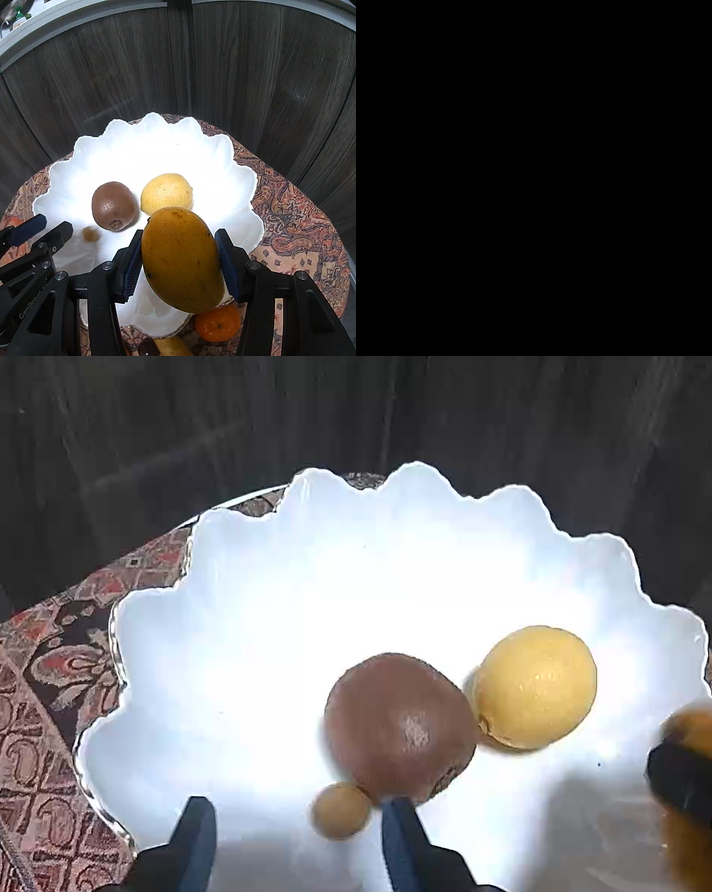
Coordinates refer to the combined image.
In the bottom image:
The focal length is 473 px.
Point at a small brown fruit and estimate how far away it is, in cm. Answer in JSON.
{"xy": [340, 810], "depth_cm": 18.0}
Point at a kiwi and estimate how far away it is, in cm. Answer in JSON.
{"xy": [400, 727], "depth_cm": 16.7}
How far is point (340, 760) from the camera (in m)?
0.180
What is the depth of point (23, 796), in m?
0.200
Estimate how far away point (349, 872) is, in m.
0.181
